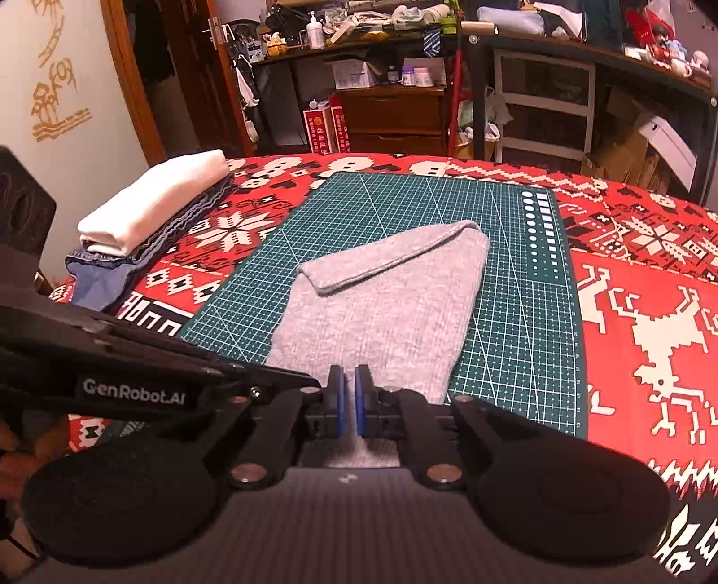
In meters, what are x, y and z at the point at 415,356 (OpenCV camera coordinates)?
(0.035, 0.031, 0.165)

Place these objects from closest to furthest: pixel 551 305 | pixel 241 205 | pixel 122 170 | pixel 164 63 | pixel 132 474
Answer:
pixel 132 474, pixel 551 305, pixel 241 205, pixel 122 170, pixel 164 63

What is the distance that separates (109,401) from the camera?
2.83 inches

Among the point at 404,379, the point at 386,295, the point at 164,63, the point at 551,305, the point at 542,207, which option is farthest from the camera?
the point at 164,63

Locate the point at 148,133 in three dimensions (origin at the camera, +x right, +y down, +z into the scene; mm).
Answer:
(-866, -706, 1146)

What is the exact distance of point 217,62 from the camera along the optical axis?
131.3cm

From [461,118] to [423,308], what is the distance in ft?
4.07

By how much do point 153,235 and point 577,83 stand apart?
1.55 m

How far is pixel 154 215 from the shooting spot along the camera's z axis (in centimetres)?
35.0

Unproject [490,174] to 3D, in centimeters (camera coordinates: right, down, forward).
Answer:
(19.8, -16.5, 40.8)

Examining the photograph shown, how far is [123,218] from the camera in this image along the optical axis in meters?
0.32

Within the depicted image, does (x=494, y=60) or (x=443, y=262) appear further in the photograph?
(x=494, y=60)

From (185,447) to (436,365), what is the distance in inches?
5.06

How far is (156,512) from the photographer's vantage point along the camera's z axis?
0.04m

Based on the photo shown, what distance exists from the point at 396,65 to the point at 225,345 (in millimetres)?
1508

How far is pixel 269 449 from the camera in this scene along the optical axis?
0.07 metres

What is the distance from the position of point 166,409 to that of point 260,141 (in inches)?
73.13

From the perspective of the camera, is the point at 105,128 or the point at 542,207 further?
the point at 105,128

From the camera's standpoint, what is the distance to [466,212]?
329 millimetres

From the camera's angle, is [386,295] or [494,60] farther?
[494,60]

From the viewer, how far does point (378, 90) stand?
1.23 m

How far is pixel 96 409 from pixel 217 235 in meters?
0.34

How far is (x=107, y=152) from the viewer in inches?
40.30
